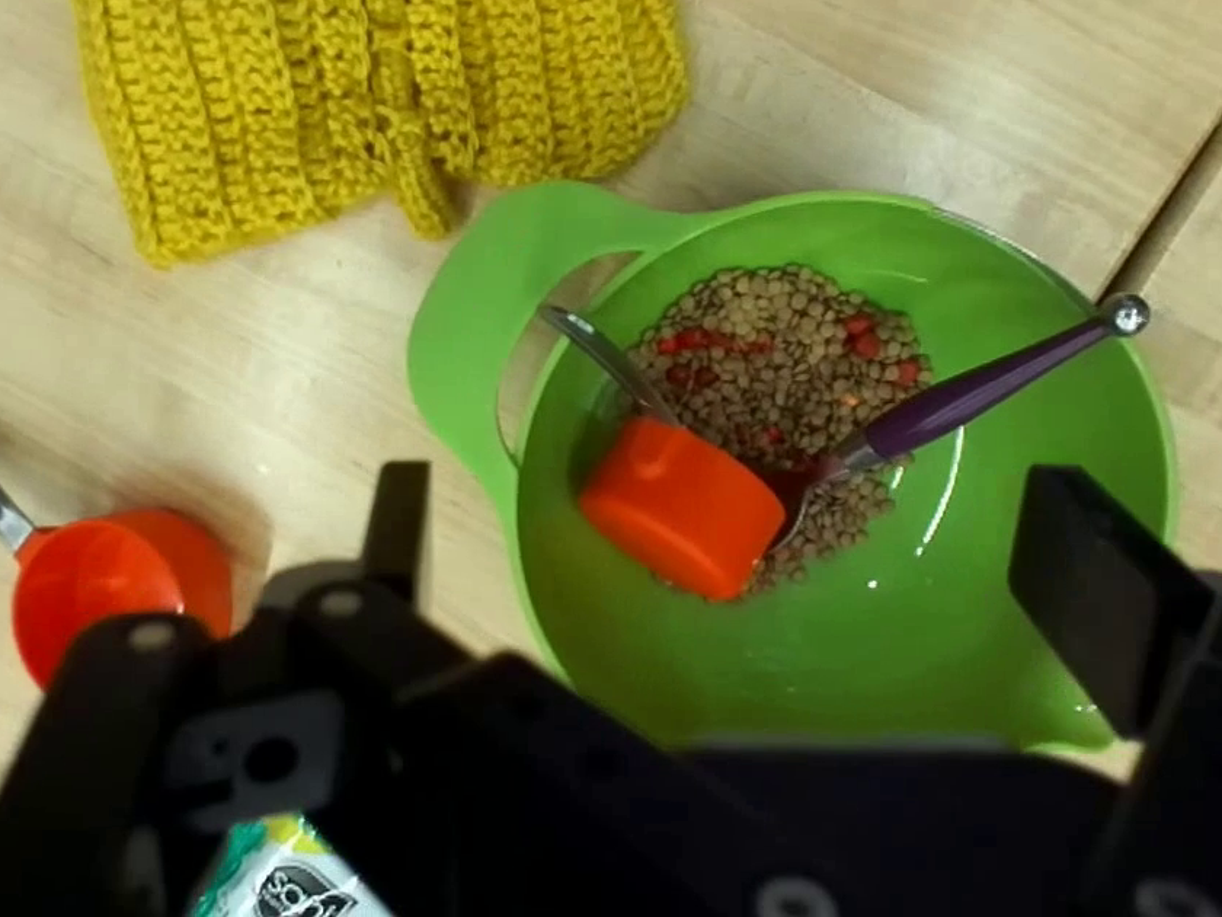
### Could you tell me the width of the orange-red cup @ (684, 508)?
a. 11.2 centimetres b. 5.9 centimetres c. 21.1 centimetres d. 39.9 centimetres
b

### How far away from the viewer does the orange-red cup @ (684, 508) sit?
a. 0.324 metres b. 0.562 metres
a

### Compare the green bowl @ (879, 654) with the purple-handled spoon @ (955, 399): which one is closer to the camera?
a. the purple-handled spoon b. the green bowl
a

